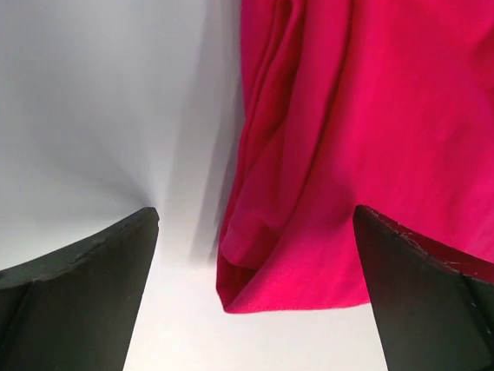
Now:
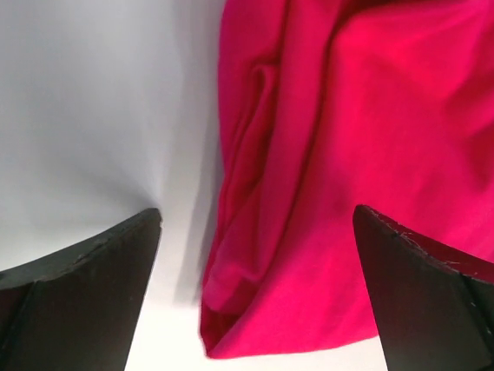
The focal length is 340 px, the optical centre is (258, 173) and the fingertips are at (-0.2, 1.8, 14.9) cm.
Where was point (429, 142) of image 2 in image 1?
[455, 90]
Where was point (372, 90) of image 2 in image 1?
[399, 31]
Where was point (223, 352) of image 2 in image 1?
[241, 306]
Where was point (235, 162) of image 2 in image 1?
[258, 101]
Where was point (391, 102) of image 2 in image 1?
[417, 45]
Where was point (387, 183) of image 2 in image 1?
[411, 133]
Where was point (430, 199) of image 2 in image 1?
[455, 151]
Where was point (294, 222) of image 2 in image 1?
[317, 168]
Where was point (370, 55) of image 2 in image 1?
out of view
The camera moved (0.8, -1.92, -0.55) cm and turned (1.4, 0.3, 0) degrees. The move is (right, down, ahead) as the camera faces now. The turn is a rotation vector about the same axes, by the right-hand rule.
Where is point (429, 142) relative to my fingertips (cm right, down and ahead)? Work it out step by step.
In image 1: (455, 90)
Lens distortion: small
Corrected for the turn = (455, 90) rotated by (-1.4, -0.3, 0) degrees = (452, 99)
Parallax in y = 99 - 142 = -43 px
Pixels from centre = 99 - 173 = -74 px
Depth = (focal length * move down - pixels from centre * move ahead) / parallax = (340 * (-1.92) - (-74) * (-0.55)) / (-43) = (-652.8 - 40.7) / (-43) = -693.5 / (-43) = 16.1 cm
Right of the camera = (x - centre x) * depth / focal length = (429 - 258) * 16.1 / 340 = 8.1 cm
Down from the camera = (y - centre y) * depth / focal length = (142 - 173) * 16.1 / 340 = -1.5 cm
From the fingertips = (right, down, depth) - fingertips = (8.1, -1.5, 16.1) - (-0.2, 1.8, 14.9) = (8.3, -3.3, 1.2) cm
Between the fingers? no
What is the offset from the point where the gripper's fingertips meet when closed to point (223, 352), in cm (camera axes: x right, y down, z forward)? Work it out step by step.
In image 1: (241, 306)
Lens distortion: small
Corrected for the turn = (241, 306) rotated by (-1.4, -0.3, 0) degrees = (239, 316)
Parallax in y = 316 - 352 = -36 px
Pixels from centre = 316 - 173 = 143 px
Depth = (focal length * move down - pixels from centre * move ahead) / parallax = (340 * (-1.92) - 143 * (-0.55)) / (-36) = (-652.8 - (-78.65)) / (-36) = -574.15 / (-36) = 15.9 cm
Right of the camera = (x - centre x) * depth / focal length = (223 - 258) * 15.9 / 340 = -1.6 cm
Down from the camera = (y - centre y) * depth / focal length = (352 - 173) * 15.9 / 340 = 8.4 cm
From the fingertips = (right, down, depth) - fingertips = (-1.6, 8.4, 15.9) - (-0.2, 1.8, 14.9) = (-1.4, 6.6, 1.0) cm
Between the fingers? no
